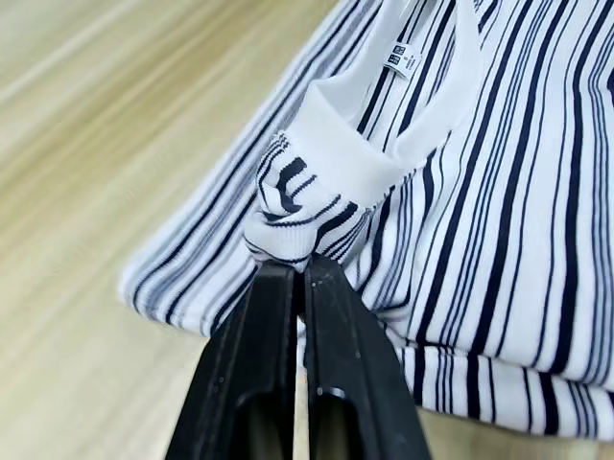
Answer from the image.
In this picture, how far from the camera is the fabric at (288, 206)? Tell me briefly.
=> Approximately 0.110 m.
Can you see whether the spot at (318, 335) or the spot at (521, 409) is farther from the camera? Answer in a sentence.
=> The spot at (521, 409) is more distant.
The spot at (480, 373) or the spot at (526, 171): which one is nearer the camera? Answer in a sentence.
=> The spot at (480, 373) is closer to the camera.
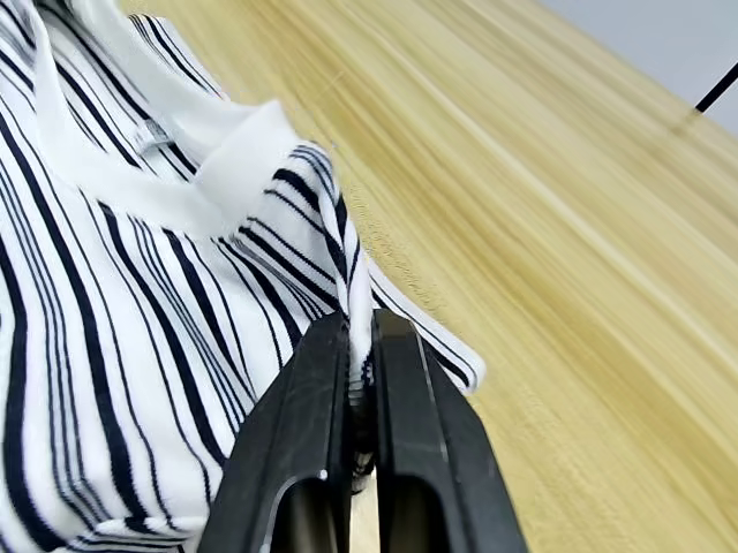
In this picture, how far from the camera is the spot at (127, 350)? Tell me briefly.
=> Approximately 0.114 m.
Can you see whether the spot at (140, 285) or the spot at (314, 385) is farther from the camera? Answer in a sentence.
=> The spot at (140, 285) is more distant.
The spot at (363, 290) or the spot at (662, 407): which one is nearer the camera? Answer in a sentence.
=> The spot at (363, 290) is closer to the camera.
